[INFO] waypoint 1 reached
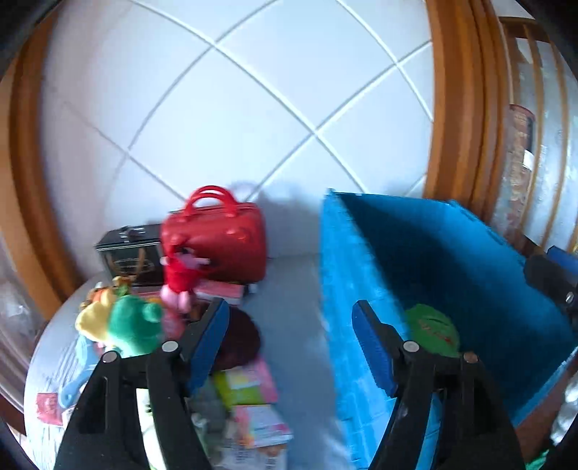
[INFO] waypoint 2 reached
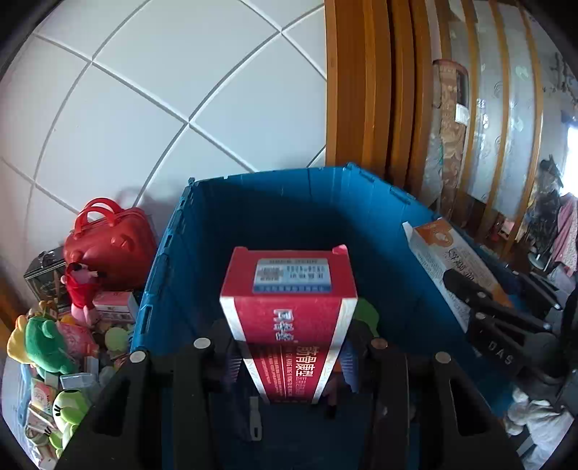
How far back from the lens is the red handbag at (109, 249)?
From the viewpoint of this photo, the red handbag at (109, 249) is 43.2 cm away.
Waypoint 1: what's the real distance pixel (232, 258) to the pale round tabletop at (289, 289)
As the crow flies, pixel (232, 258) to the pale round tabletop at (289, 289) is 19.6 cm.
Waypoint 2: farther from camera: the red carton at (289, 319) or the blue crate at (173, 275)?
Depth comparison of the red carton at (289, 319) and the blue crate at (173, 275): the farther is the blue crate.
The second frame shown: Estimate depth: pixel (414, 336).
By my estimate, pixel (414, 336) is 33.7 cm from the camera.
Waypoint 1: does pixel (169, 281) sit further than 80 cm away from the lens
no
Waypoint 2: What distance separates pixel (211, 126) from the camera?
The photo places pixel (211, 126) at a depth of 55.3 cm.
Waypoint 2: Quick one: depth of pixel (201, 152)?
In camera coordinates, pixel (201, 152) has a depth of 58.3 cm.
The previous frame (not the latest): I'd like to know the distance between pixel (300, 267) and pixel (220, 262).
From pixel (300, 267) to pixel (220, 262) it is 28.7 cm.
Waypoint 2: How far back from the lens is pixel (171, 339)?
Along the camera's viewing axis, pixel (171, 339) is 16.5 cm out.
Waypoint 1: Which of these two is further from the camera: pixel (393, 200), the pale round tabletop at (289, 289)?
Of pixel (393, 200) and the pale round tabletop at (289, 289), the more distant from the viewpoint is the pale round tabletop at (289, 289).
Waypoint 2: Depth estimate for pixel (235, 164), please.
The distance from the camera to pixel (235, 164) comes out to 64.7 cm.
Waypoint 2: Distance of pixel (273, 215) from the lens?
Pixel (273, 215) is at a depth of 54.6 cm.
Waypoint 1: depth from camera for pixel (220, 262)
From where the picture was taken, pixel (220, 262) is about 57.1 cm away.
